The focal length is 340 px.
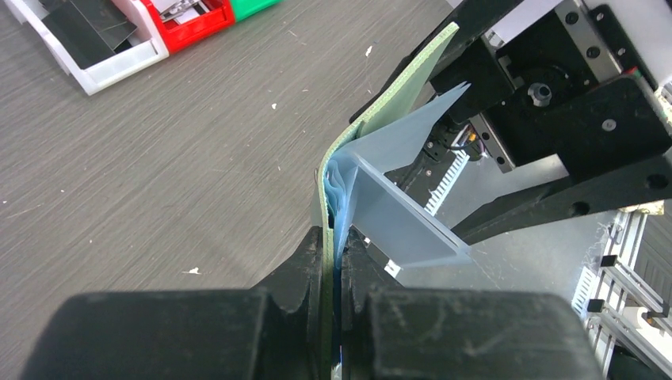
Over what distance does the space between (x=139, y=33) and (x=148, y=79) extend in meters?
0.062

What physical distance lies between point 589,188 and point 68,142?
0.546m

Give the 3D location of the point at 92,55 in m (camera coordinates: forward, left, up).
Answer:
(0.453, 0.325, 0.182)

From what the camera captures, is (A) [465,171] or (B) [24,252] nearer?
(B) [24,252]

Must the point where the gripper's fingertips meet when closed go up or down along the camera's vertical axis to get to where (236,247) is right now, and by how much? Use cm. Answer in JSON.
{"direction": "down", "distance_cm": 5.9}

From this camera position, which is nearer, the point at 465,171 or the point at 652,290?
the point at 465,171

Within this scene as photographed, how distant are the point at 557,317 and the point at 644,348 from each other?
92.2cm

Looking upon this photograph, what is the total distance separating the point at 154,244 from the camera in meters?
0.441

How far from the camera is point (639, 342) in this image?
2.208 feet

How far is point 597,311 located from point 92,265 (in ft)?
2.824

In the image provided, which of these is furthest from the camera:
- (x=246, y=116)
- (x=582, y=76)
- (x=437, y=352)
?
(x=246, y=116)

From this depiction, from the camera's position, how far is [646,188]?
0.158 metres

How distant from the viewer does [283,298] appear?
0.072 m

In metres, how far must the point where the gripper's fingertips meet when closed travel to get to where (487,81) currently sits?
0.140

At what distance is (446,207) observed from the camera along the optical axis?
62.1 centimetres

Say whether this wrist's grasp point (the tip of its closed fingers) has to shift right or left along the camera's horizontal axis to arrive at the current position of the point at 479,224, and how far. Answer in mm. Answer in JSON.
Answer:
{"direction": "right", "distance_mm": 85}

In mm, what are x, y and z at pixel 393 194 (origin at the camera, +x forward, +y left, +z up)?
(123, -21, -1)

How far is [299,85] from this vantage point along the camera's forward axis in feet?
1.913

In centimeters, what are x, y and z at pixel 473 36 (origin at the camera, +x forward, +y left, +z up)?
(17.5, -7.1, 8.1)

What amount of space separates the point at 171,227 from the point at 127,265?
0.223 feet

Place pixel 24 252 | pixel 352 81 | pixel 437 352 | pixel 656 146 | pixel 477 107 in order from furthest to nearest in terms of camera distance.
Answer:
pixel 352 81, pixel 24 252, pixel 477 107, pixel 656 146, pixel 437 352

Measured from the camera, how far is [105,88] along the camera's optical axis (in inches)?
18.50

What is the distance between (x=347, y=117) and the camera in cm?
60.0

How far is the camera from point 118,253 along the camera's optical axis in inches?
16.71

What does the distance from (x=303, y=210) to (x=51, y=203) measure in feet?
1.043

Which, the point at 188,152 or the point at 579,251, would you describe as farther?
the point at 579,251

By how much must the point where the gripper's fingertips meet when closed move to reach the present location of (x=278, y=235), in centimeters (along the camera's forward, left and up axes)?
(35.3, 8.1, -4.6)
